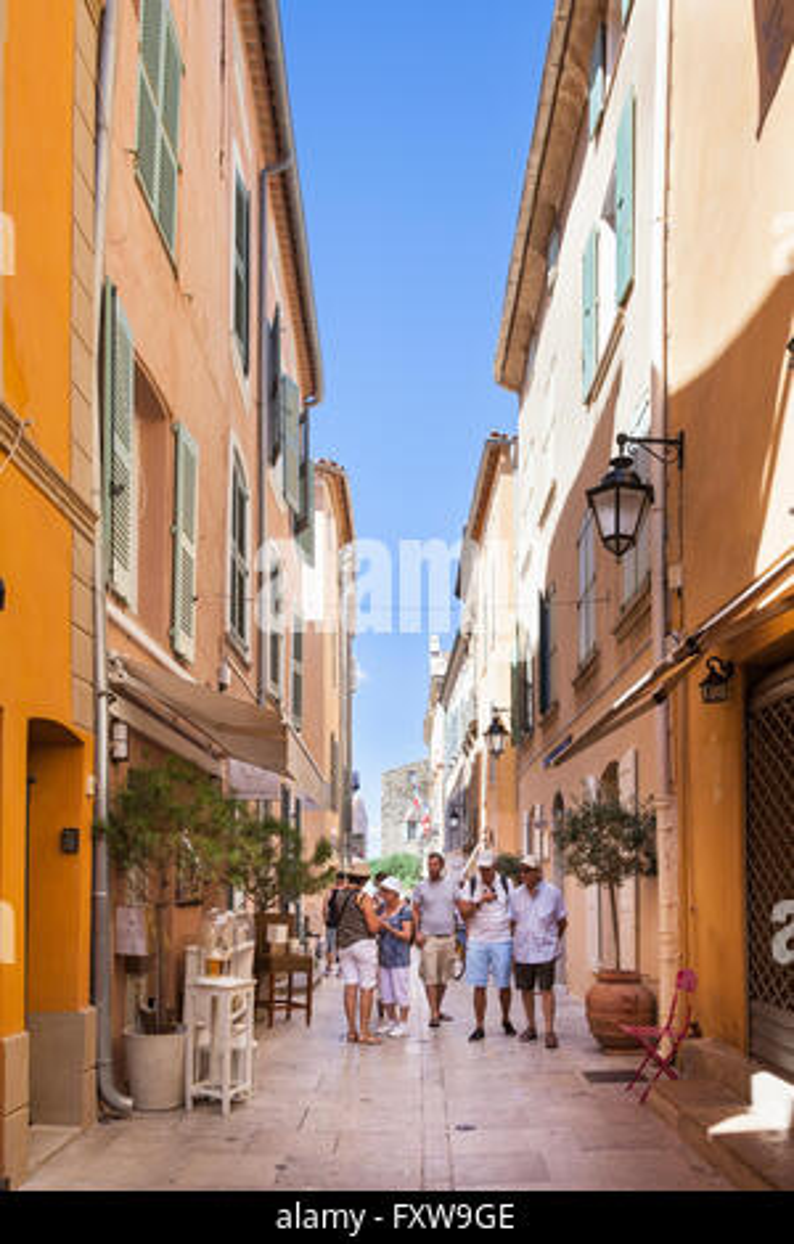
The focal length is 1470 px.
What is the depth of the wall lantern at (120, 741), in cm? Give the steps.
Edges: (119, 719), (119, 764)
True span: about 27.5 cm
Apparent span = 764 - 719 = 45 px
Depth = focal length * true span / apparent span = 1470 * 27.5 / 45 = 898.3 cm
